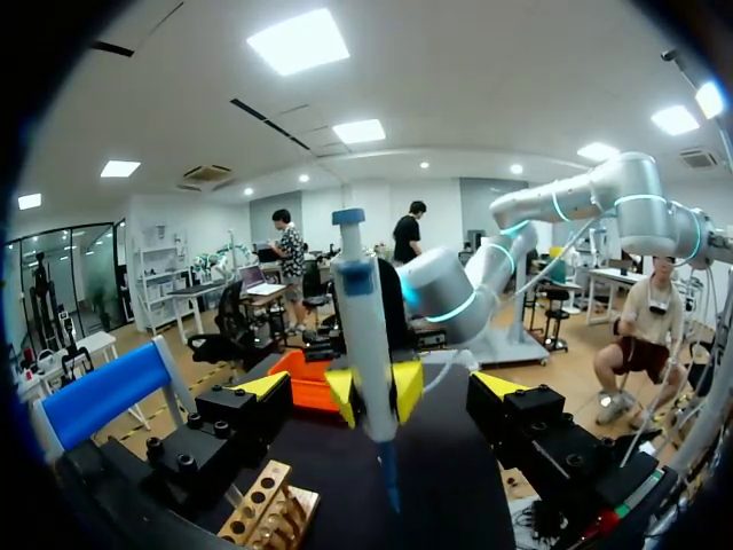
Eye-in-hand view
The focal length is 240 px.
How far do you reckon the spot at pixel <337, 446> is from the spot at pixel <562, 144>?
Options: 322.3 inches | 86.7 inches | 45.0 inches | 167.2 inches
167.2 inches
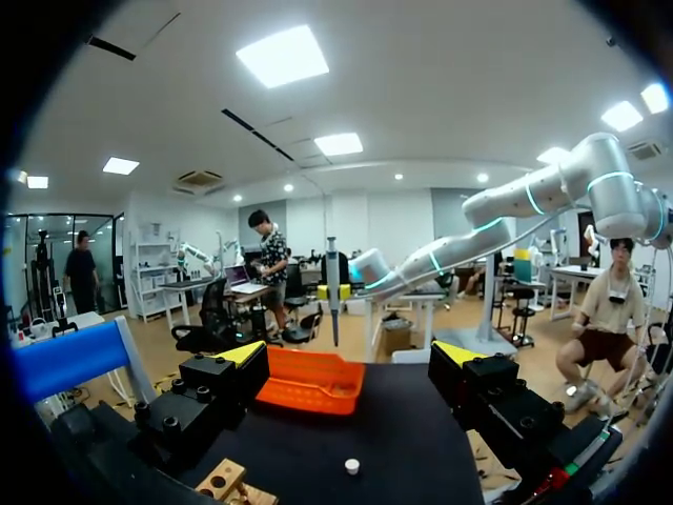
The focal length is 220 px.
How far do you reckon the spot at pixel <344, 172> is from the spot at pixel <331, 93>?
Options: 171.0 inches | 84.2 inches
84.2 inches
